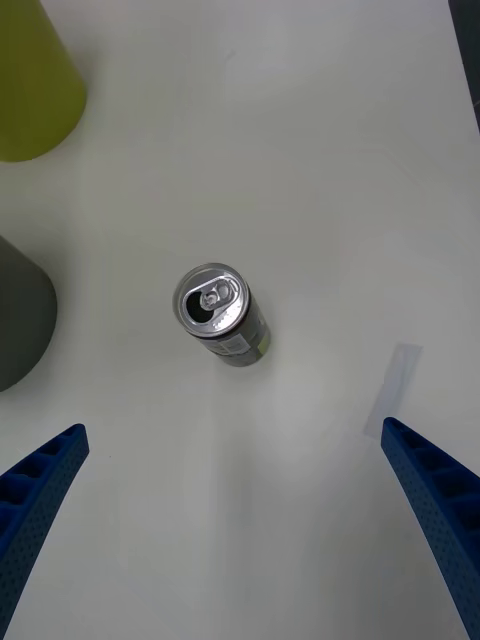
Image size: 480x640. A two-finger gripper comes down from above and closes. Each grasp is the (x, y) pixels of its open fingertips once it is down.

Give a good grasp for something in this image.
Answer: [[183, 345], [261, 282]]

